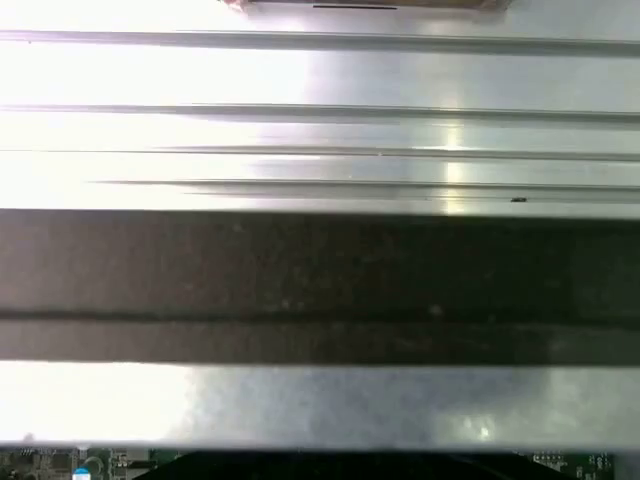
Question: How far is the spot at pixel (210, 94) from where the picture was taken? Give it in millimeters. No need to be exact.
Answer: 208 mm

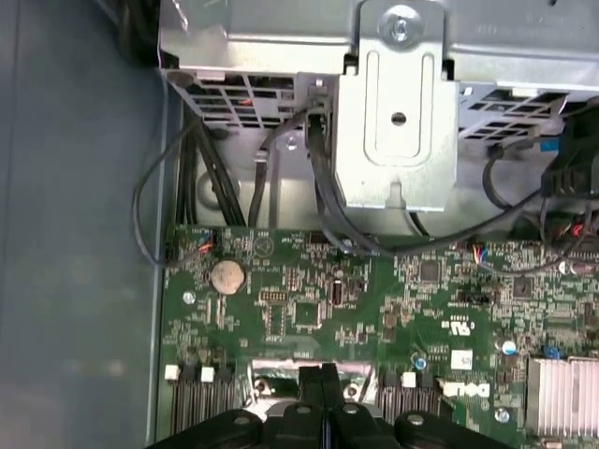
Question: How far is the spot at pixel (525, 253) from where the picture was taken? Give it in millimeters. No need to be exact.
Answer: 228 mm

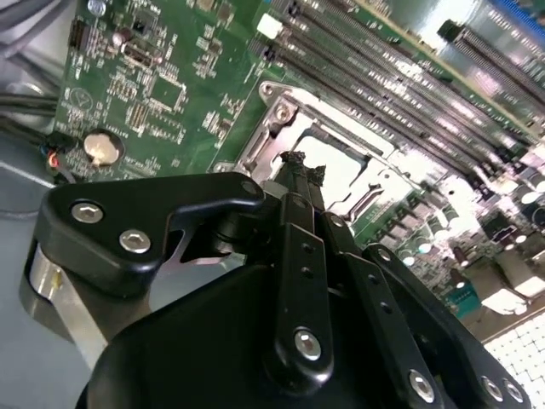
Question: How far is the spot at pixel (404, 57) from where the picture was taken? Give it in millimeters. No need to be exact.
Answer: 157 mm

